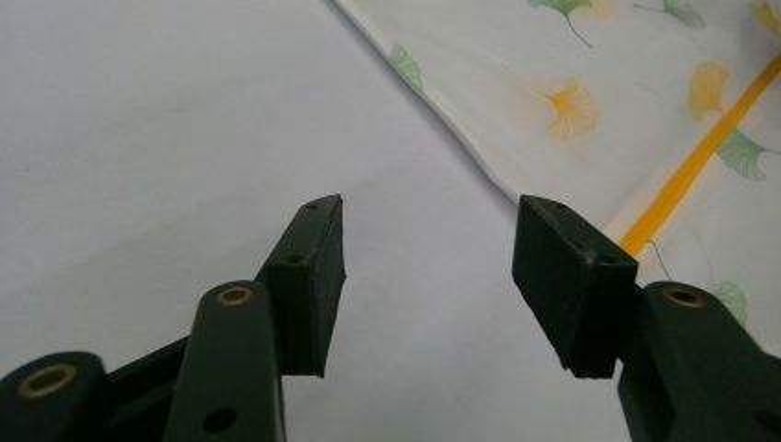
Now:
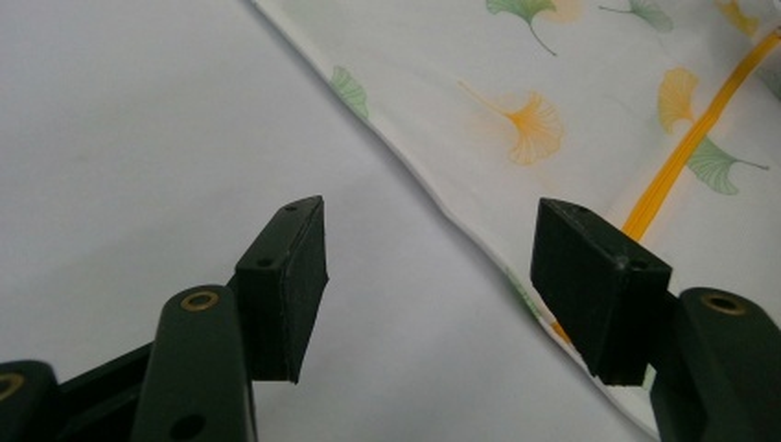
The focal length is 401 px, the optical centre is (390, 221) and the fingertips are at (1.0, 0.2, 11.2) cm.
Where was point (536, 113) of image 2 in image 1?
[573, 96]
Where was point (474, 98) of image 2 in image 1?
[516, 79]
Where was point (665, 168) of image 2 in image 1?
[694, 154]
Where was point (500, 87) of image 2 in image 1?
[540, 71]
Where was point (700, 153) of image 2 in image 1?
[729, 142]
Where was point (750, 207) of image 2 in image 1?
[777, 193]
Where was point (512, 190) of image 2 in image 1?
[552, 162]
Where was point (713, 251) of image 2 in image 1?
[740, 233]
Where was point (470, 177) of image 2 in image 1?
[513, 148]
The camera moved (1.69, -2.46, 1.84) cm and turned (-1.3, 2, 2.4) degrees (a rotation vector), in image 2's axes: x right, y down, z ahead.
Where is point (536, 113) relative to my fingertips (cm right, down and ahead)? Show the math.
Same point in image 1: (573, 96)
Lens distortion: small
With the camera's turn undone = (573, 96) rotated by (1.3, -2, -2.4) degrees = (552, 81)
Disparity in y = 81 − 113 = -32 px
Pixels from centre = 81 − 221 = -140 px
Depth = (focal length × move down − pixels from centre × move ahead) / disparity = (401 × (-2.46) − (-140) × 1.84) / (-32) = (-986.46 − (-257.6)) / (-32) = -728.86 / (-32) = 22.8 cm
Right of the camera = (x − centre x) × depth / focal length = (536 − 390) × 22.8 / 401 = 8.3 cm
Down from the camera = (y − centre y) × depth / focal length = (113 − 221) × 22.8 / 401 = -6.1 cm
Offset = (right, down, depth) − fingertips = (8.3, -6.1, 22.8) − (1.0, 0.2, 11.2) = (7.3, -6.3, 11.6) cm
Between the fingers? no
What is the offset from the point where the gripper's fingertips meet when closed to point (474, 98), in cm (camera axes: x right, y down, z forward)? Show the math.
Same point in image 1: (516, 79)
Lens distortion: small
With the camera's turn undone = (516, 79) rotated by (1.3, -2, -2.4) degrees = (496, 65)
Disparity in y = 65 − 98 = -33 px
Pixels from centre = 65 − 221 = -156 px
Depth = (focal length × move down − pixels from centre × move ahead) / disparity = (401 × (-2.46) − (-156) × 1.84) / (-33) = (-986.46 − (-287.04)) / (-33) = -699.42 / (-33) = 21.2 cm
Right of the camera = (x − centre x) × depth / focal length = (474 − 390) × 21.2 / 401 = 4.4 cm
Down from the camera = (y − centre y) × depth / focal length = (98 − 221) × 21.2 / 401 = -6.5 cm
Offset = (right, down, depth) − fingertips = (4.4, -6.5, 21.2) − (1.0, 0.2, 11.2) = (3.4, -6.7, 10.0) cm
Between the fingers? no
